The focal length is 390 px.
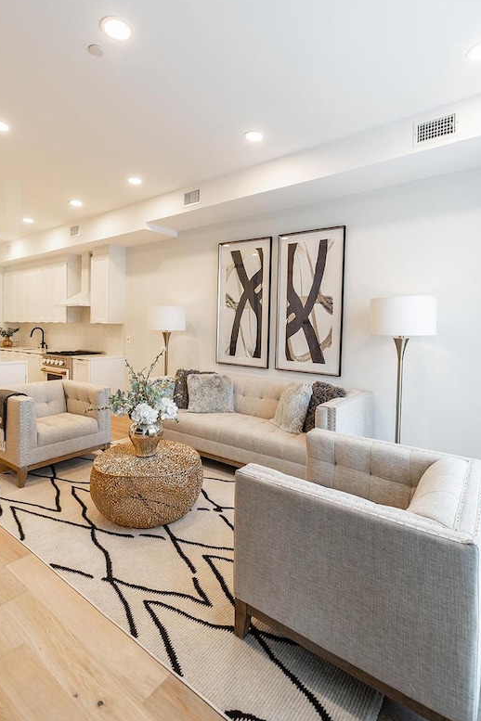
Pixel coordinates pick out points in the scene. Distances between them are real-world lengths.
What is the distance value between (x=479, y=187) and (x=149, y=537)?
3581 mm

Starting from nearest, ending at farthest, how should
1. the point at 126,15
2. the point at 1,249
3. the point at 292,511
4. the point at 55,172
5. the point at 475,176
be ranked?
the point at 292,511
the point at 126,15
the point at 475,176
the point at 55,172
the point at 1,249

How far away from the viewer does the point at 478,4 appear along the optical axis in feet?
5.87

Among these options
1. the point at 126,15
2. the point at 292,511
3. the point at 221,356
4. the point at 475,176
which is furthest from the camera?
the point at 221,356

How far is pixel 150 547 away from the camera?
96.0 inches

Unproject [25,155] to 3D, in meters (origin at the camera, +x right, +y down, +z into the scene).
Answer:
(-2.01, -1.92, 3.42)

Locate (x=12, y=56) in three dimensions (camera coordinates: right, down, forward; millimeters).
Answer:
(-1319, -1764, 2079)

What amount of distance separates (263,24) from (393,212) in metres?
2.08

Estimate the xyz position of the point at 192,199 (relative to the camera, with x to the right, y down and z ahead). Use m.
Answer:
(-0.54, -1.79, 4.19)

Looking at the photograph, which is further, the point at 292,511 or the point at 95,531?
the point at 95,531

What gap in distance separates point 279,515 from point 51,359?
5.72 m

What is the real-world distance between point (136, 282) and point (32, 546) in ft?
13.5

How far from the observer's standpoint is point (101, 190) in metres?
4.36

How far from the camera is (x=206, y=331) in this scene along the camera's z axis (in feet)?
16.3

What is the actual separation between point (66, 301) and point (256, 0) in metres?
5.52

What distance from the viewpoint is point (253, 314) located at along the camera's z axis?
443 centimetres

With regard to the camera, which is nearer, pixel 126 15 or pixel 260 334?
pixel 126 15

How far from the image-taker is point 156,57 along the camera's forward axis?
211 centimetres

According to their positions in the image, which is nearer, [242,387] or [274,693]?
[274,693]

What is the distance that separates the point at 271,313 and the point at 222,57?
2525 millimetres

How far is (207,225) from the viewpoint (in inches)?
189

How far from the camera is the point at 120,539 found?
252 centimetres

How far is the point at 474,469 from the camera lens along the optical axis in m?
1.70
